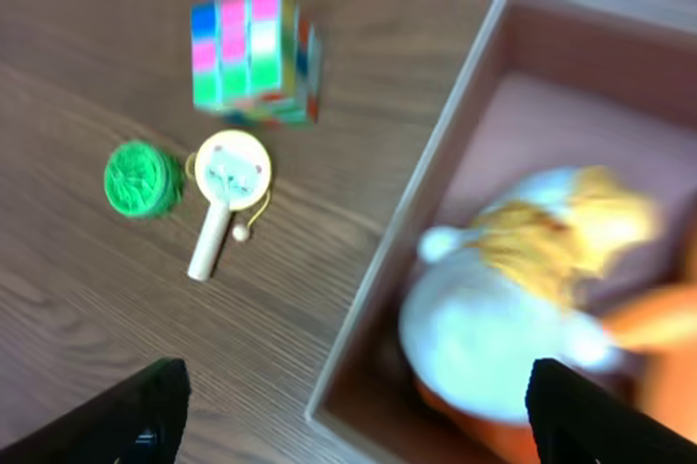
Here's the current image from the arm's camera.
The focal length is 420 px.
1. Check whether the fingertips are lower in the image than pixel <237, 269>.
yes
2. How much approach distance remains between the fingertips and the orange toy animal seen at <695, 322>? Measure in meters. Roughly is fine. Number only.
0.06
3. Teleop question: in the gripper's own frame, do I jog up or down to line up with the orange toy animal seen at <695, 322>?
down
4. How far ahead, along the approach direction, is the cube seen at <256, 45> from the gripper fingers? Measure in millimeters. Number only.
170
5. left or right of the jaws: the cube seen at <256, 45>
left
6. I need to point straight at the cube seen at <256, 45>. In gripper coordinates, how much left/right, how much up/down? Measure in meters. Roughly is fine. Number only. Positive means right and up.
(-0.05, 0.07)
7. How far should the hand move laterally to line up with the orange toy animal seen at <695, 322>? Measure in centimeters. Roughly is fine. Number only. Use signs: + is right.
13
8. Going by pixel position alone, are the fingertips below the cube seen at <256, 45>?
yes
